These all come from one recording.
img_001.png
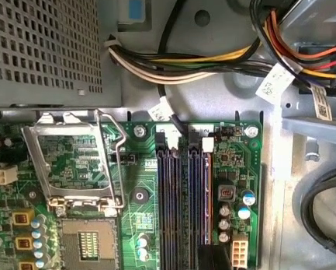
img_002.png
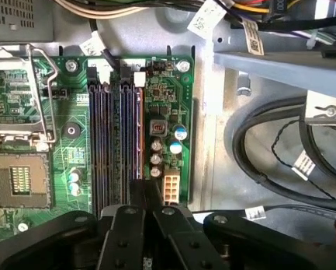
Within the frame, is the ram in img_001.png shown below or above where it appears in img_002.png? below
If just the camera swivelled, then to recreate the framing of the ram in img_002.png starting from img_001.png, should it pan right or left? right
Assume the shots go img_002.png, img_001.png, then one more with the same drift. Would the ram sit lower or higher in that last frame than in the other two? lower
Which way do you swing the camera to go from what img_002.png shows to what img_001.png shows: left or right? left
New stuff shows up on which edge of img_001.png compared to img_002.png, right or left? left
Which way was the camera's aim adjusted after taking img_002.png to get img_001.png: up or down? up
